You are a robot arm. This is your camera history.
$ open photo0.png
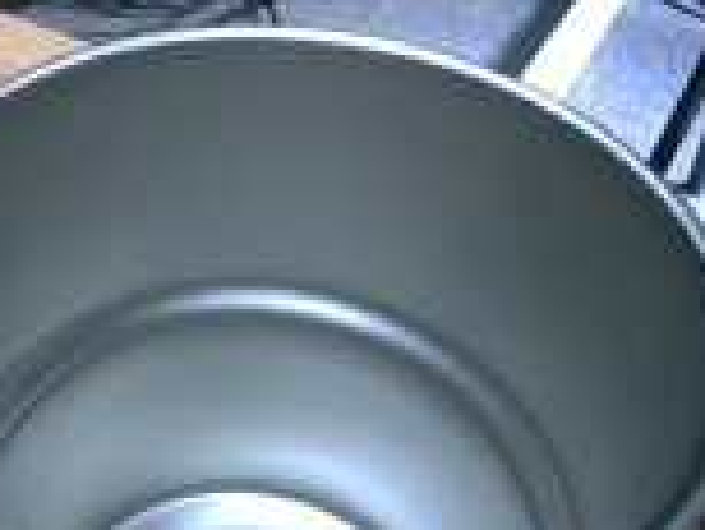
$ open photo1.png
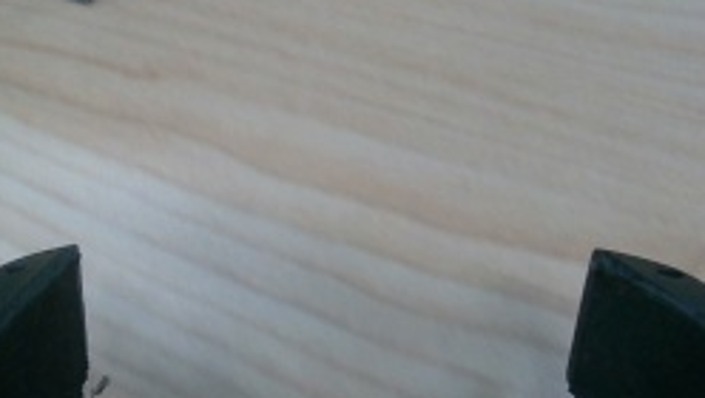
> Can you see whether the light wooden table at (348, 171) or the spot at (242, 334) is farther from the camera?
light wooden table at (348, 171)
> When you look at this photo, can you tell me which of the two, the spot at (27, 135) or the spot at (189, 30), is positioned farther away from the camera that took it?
spot at (189, 30)
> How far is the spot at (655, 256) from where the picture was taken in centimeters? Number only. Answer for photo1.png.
13.7
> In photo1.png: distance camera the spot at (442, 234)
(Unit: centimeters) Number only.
13.5
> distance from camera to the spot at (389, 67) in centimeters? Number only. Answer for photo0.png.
10.6
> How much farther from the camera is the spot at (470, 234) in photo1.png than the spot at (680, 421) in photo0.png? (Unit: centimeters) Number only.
4.3
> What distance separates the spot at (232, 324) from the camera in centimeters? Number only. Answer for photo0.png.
13.1
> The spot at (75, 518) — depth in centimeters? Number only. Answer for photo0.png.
12.8
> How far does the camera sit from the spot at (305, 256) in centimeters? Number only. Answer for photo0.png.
12.6
